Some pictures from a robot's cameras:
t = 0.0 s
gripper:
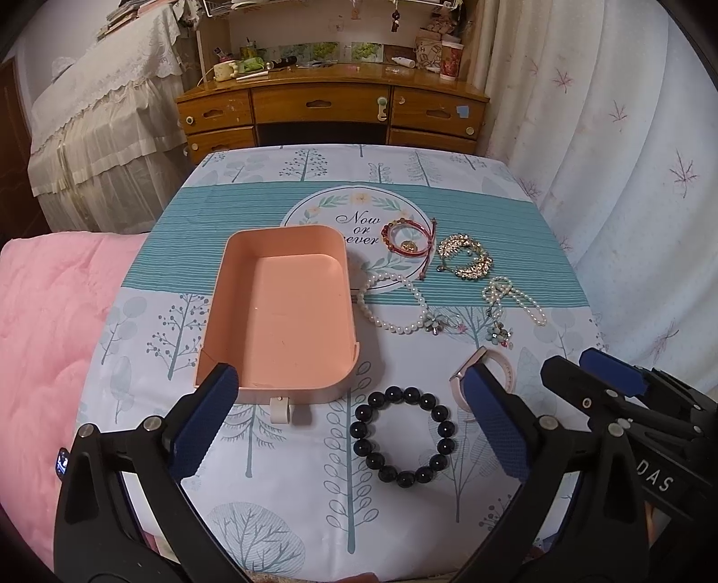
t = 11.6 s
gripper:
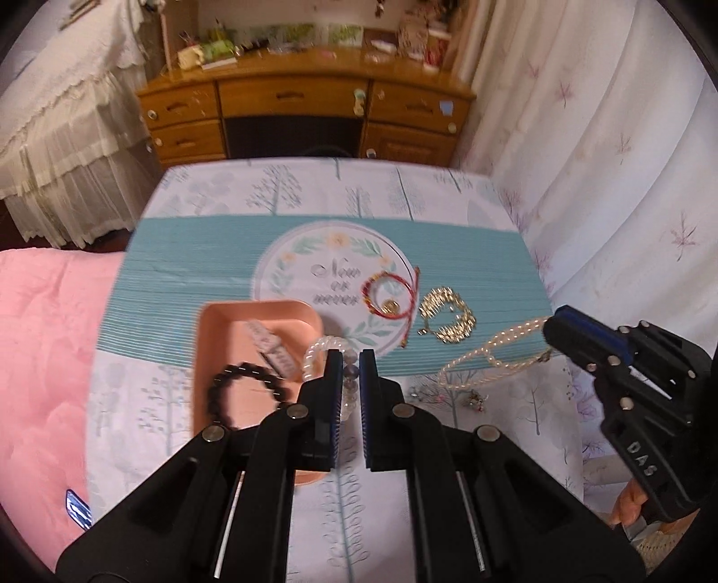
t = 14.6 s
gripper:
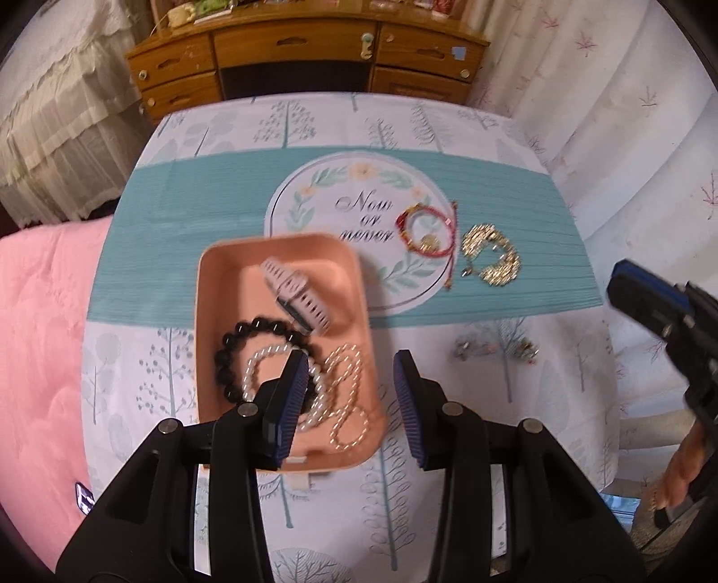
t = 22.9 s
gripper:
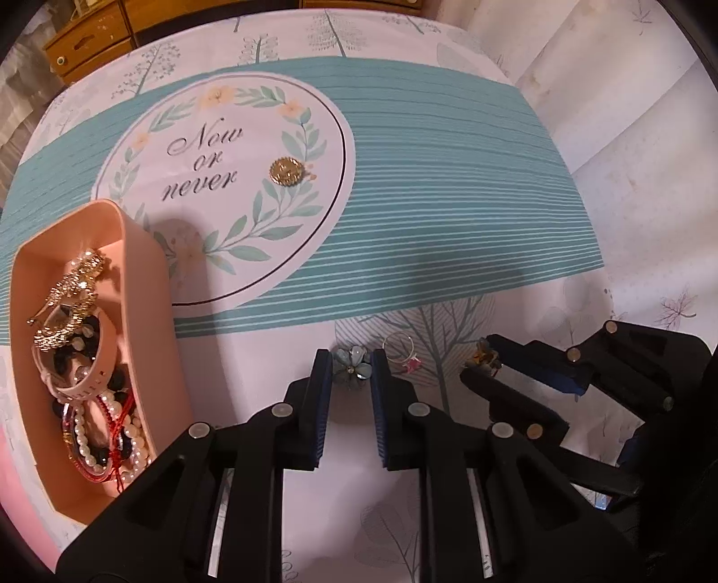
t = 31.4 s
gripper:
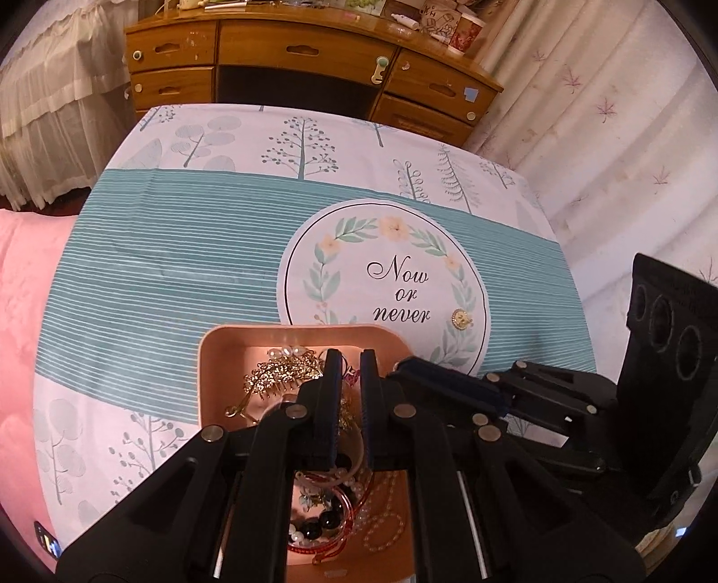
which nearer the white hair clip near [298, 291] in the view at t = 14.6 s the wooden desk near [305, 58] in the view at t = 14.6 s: white hair clip
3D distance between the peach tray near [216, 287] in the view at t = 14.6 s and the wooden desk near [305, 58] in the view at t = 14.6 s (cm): 79.1
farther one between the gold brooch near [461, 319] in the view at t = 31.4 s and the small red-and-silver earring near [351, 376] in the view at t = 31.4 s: gold brooch
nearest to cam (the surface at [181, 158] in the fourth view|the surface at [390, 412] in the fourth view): surface at [390, 412] in the fourth view
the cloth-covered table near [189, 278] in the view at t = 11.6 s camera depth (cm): 31.7
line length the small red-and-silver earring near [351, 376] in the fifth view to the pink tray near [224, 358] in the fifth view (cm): 8.9
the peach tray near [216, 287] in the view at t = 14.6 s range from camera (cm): 21.4
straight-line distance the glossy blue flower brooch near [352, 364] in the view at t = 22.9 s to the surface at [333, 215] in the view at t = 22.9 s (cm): 8.2
